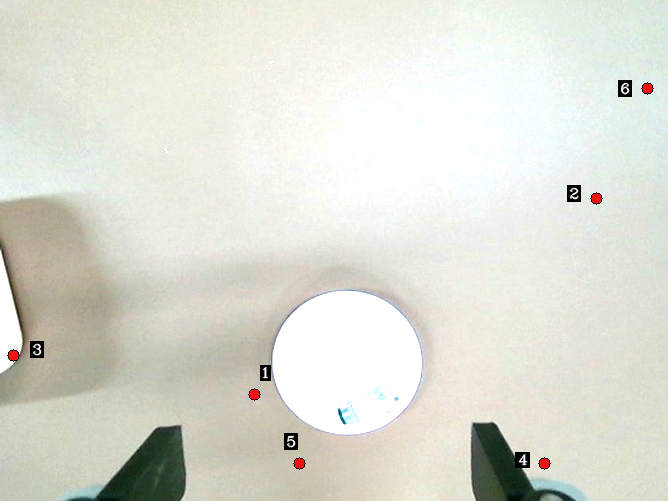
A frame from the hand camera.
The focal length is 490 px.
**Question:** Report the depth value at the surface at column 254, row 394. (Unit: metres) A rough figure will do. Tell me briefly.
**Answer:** Close to 0.64 m.

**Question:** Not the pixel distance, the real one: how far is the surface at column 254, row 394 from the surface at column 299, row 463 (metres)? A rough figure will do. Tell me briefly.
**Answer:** Looks like 0.11 m.

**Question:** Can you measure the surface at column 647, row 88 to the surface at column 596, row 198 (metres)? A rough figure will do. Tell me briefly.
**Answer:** approx 0.14 m

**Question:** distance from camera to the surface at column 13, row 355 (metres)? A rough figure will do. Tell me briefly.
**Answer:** Roughly 0.63 m.

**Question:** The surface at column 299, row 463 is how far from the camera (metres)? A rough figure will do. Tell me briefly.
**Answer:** Maybe 0.64 m.

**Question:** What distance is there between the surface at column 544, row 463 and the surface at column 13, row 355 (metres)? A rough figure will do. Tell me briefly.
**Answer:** About 0.69 m.

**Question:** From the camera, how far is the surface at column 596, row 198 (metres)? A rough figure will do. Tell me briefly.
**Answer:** I'd estimate 0.58 m.

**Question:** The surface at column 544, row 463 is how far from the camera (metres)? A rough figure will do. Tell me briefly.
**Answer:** Close to 0.62 m.

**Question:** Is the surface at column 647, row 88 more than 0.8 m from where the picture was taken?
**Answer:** No.

